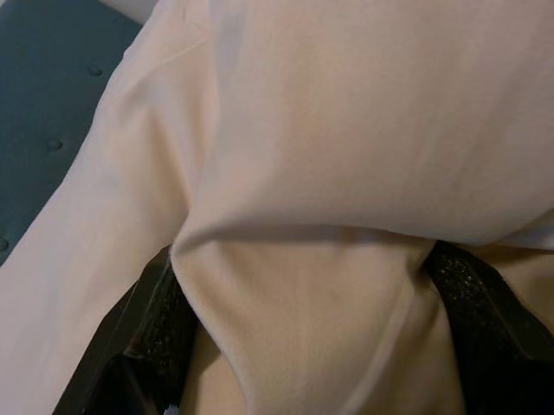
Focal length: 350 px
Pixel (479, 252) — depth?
88mm
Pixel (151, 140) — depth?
117mm
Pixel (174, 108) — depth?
117mm
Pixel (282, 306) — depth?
72mm
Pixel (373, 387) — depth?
71mm
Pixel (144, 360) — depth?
65mm
